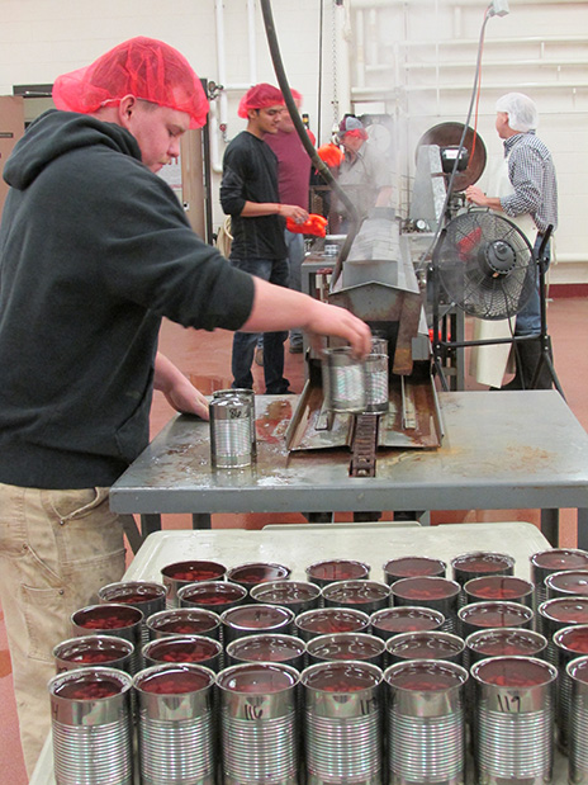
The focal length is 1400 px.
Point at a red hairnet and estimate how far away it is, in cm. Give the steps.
Position in the image: (134, 80)
Edges: (55, 83), (199, 80)
Size in pixels = √((199 − 55)² + (83 − 80)²) = 144 px
Physical size ≈ 28.2 cm
Depth = focal length × physical size / size in pixels = 1400 × 28.2 / 144 = 274.2 cm
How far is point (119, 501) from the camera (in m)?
2.764
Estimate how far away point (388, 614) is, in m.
2.098
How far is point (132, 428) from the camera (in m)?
2.801
